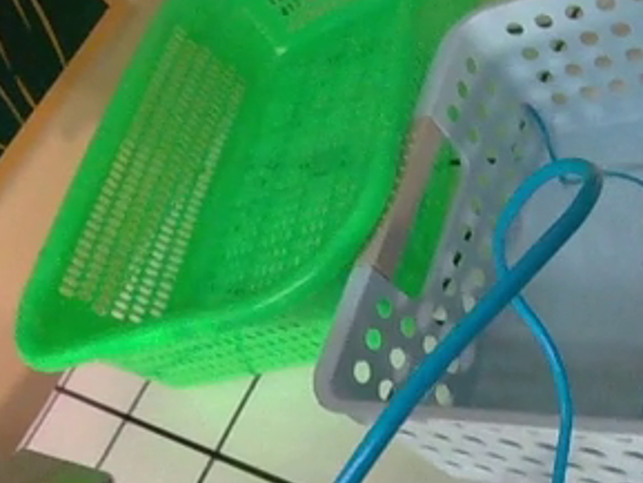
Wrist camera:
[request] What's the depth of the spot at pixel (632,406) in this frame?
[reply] The camera is 0.341 m from the spot at pixel (632,406).
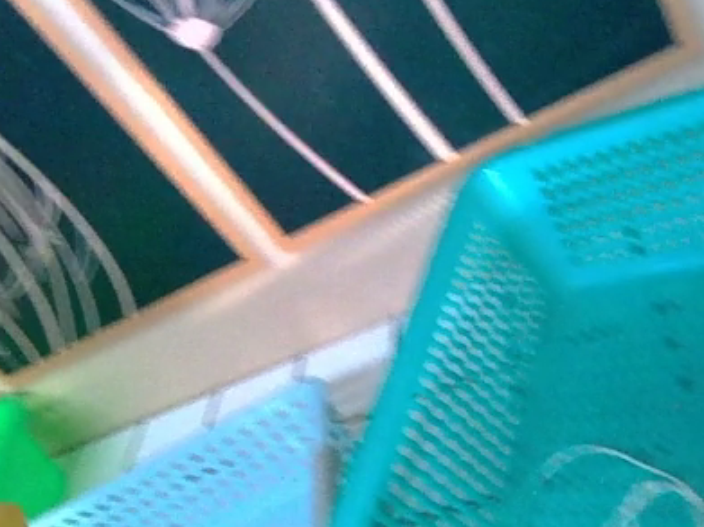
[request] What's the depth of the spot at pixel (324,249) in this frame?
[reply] The camera is 0.567 m from the spot at pixel (324,249).
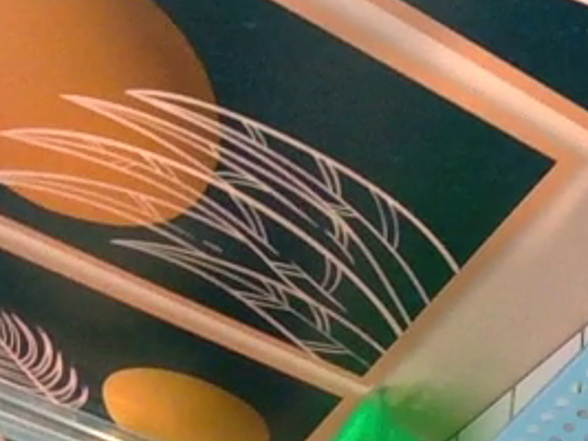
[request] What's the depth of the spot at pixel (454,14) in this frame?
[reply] The camera is 0.518 m from the spot at pixel (454,14).
